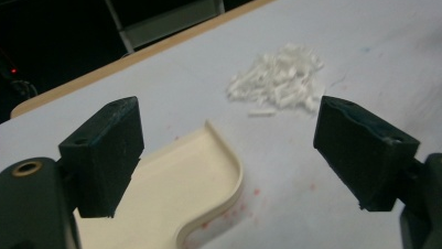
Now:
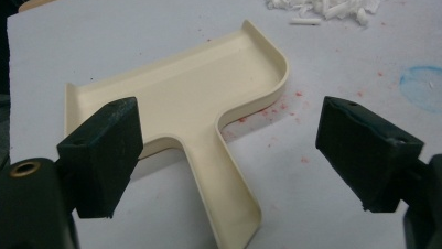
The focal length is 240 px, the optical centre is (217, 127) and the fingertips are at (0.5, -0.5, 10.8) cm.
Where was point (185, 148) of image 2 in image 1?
out of view
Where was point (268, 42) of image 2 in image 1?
[226, 141]
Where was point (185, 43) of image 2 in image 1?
[155, 143]
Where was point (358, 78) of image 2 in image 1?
[310, 169]
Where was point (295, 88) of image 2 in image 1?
[254, 185]
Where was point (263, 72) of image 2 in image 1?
[224, 171]
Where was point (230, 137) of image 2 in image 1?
[193, 245]
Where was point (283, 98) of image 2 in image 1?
[243, 197]
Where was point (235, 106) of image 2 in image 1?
[194, 215]
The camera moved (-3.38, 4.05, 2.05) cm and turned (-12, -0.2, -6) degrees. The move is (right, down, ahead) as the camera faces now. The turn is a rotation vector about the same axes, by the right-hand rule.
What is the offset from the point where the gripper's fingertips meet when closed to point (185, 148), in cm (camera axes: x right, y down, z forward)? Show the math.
In image 1: out of view, so can't triangulate
Depth by eye ≈ 16.3 cm
Right of the camera = (x - centre x) · depth / focal length = (185 - 217) · 16.3 / 240 = -2.2 cm
Down from the camera = (y - centre y) · depth / focal length = (148 - 127) · 16.3 / 240 = 1.4 cm
Offset = (right, down, depth) - fingertips = (-2.2, 1.4, 16.3) - (0.5, -0.5, 10.8) = (-2.7, 1.9, 5.5) cm
Between the fingers? no
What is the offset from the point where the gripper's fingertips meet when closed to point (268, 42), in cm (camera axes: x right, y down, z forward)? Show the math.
In image 1: (226, 141)
Lens distortion: small
Corrected for the turn = (226, 141) rotated by (12, 0.2, 6) degrees = (228, 91)
Disparity in y = 91 - 42 = 49 px
Pixels from centre = 91 - 127 = -36 px
Depth = (focal length · move down - pixels from centre · move ahead) / disparity = (240 · 4.05 - (-36) · 2.05) / 49 = (972 - (-73.8)) / 49 = 1045.8 / 49 = 21.3 cm
Right of the camera = (x - centre x) · depth / focal length = (268 - 217) · 21.3 / 240 = 4.5 cm
Down from the camera = (y - centre y) · depth / focal length = (42 - 127) · 21.3 / 240 = -7.5 cm
Offset = (right, down, depth) - fingertips = (4.5, -7.5, 21.3) - (0.5, -0.5, 10.8) = (4.0, -7.0, 10.5) cm
Between the fingers? no
